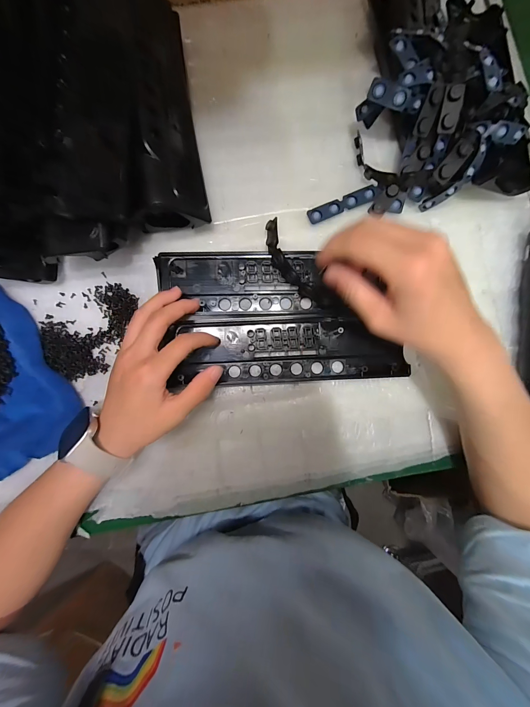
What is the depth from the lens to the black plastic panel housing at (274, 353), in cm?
30.0
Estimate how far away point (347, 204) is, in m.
0.318
